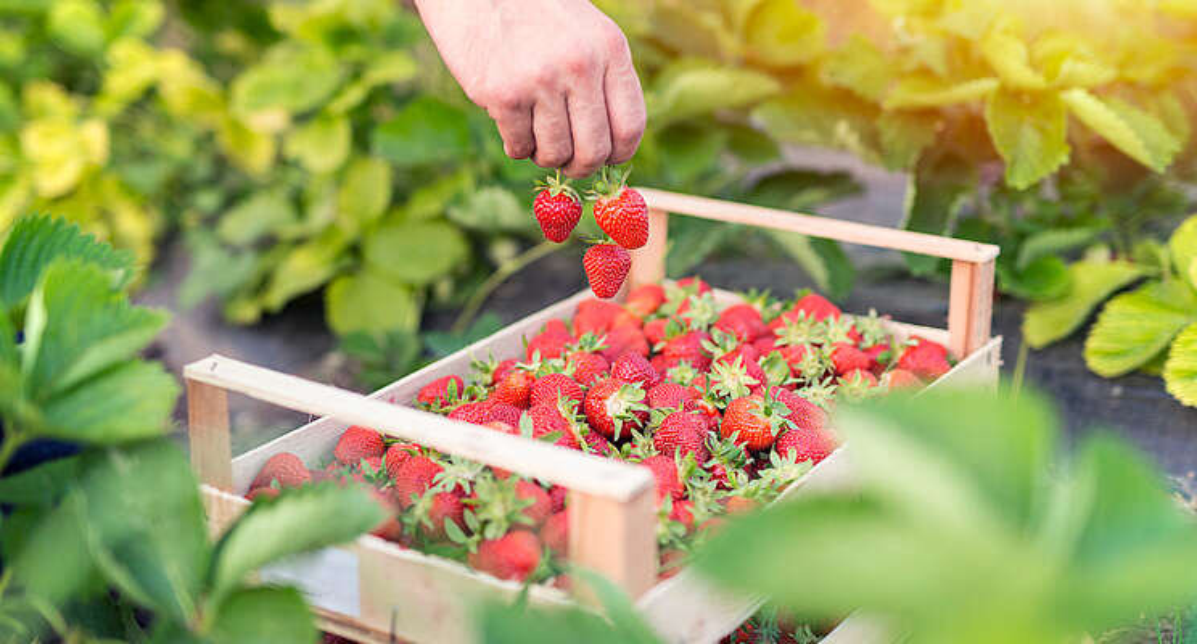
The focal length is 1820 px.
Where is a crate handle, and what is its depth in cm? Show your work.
Position in the image: (576, 470)
Edge pixels: (184, 377), (654, 522)
Size in the image = √((654 − 184)² + (522 − 377)²) = 492 px
Physical size ≈ 23.9 cm
Distance = focal length × physical size / size in the image = 1820 × 23.9 / 492 = 88.4 cm
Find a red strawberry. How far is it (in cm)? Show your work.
Position in the image: (620, 211)
Edge pixels: (604, 169), (639, 247)
Size in the image = √((639 − 604)² + (247 − 169)²) = 85 px
Physical size ≈ 5.1 cm
Distance = focal length × physical size / size in the image = 1820 × 5.1 / 85 = 109.2 cm
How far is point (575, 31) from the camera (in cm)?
98.3
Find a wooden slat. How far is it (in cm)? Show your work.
Position in the image: (428, 430)
Edge pixels: (187, 366), (650, 488)
Size in the image = √((650 − 187)² + (488 − 366)²) = 479 px
Physical size ≈ 23.8 cm
Distance = focal length × physical size / size in the image = 1820 × 23.8 / 479 = 90.4 cm
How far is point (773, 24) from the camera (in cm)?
158.7
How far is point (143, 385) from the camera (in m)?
0.844
